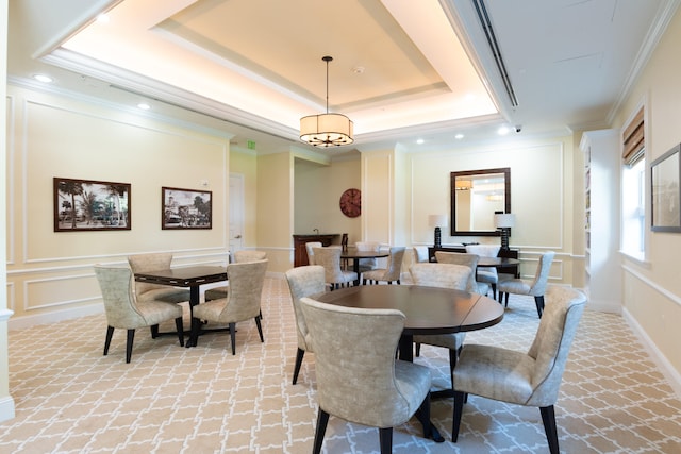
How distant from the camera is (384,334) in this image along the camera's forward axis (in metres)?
1.50

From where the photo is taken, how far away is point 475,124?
580 centimetres

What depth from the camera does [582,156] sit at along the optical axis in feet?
19.6

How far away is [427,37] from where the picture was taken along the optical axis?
3.75m

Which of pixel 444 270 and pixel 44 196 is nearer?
pixel 444 270

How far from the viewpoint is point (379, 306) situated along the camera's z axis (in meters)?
2.26

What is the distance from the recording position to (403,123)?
21.7ft

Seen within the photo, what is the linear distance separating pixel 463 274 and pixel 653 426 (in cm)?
150

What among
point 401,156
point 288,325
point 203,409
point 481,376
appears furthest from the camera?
point 401,156

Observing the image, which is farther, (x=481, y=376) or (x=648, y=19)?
(x=648, y=19)

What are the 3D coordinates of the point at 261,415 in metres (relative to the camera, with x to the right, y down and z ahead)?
(-0.53, 1.25, 2.34)

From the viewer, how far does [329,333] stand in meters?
1.58

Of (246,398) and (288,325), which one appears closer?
(246,398)

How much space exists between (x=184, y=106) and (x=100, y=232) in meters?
2.07

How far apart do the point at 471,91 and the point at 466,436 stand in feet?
15.6

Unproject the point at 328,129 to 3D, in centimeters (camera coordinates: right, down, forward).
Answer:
(-16, -127, 459)

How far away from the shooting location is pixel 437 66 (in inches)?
175

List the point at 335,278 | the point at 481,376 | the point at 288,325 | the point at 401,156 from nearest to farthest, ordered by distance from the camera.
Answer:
1. the point at 481,376
2. the point at 288,325
3. the point at 335,278
4. the point at 401,156

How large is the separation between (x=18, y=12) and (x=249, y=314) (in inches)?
127

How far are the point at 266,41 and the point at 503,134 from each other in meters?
4.57

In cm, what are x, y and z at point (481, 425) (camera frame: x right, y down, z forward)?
(89, 126, 222)

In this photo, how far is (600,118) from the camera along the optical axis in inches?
212

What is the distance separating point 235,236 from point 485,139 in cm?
550
